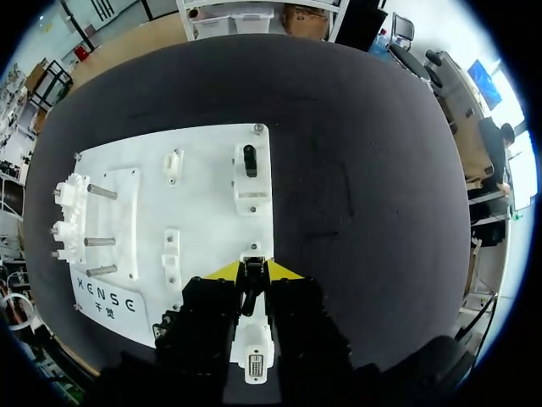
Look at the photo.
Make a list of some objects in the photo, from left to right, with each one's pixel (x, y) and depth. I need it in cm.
1. white plastic connector: [170, 256]; 14.5 cm
2. white plastic connector: [173, 161]; 15.1 cm
3. white assembly board: [190, 203]; 15.8 cm

